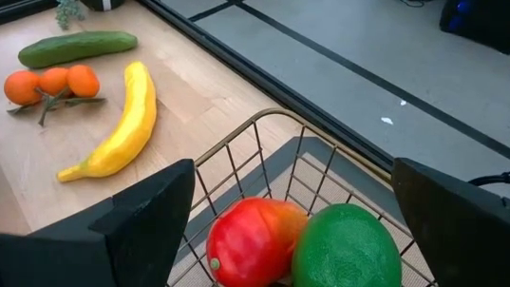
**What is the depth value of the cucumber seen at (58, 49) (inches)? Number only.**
17.6

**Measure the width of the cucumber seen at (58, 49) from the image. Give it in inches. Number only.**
1.5

